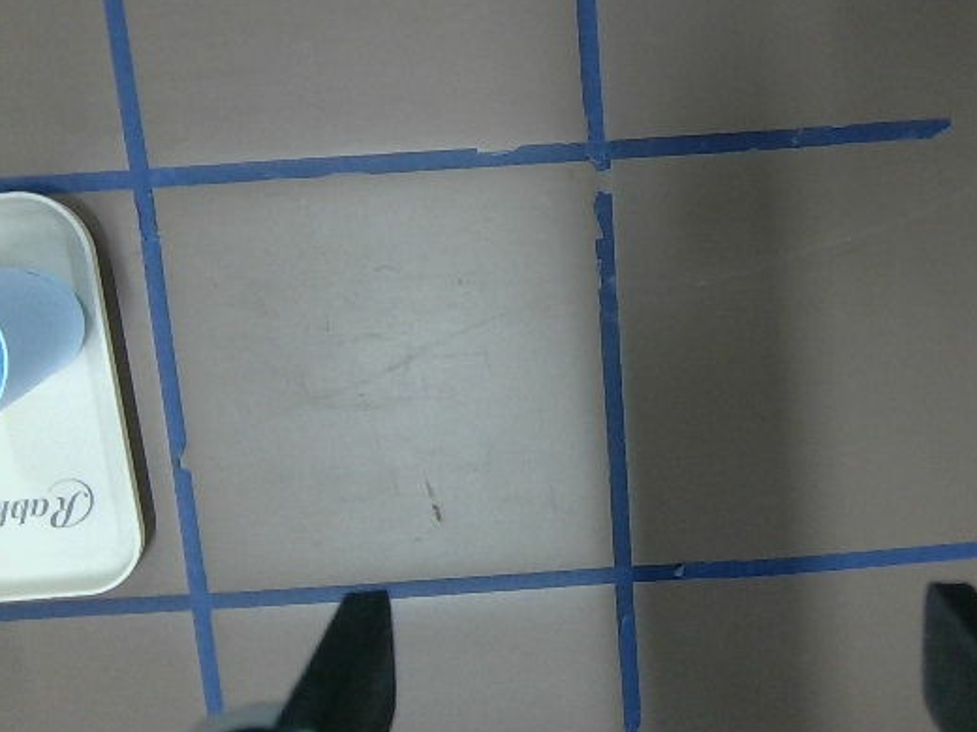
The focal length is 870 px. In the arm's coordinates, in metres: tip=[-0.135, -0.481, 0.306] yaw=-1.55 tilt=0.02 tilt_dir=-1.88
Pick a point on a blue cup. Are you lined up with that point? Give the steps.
Blue cup: pixel (31, 318)
Spot straight below the gripper: (599, 328)
Gap right in the image ≈ -0.274 m
Gap up in the image ≈ 0.021 m
Image right, in the arm's axes = (cos(yaw), sin(yaw)) = (cos(-1.55), sin(-1.55)) = (0.021, -1.000)
Image up, in the arm's axes = (-sin(yaw), cos(yaw)) = (1.000, 0.021)
Move = gap right × image right + gap up × image up = -0.274 × (0.021, -1.000) + 0.021 × (1.000, 0.021) = (0.015, 0.274) m
Target = tip + move = (-0.135, -0.481) + (0.015, 0.274) = (-0.120, -0.207) m
Length of the move = √(0.015² + 0.274²) = 0.274 m
Lined up (within 0.02 m)? 0.274 ≥ 0.02, so no
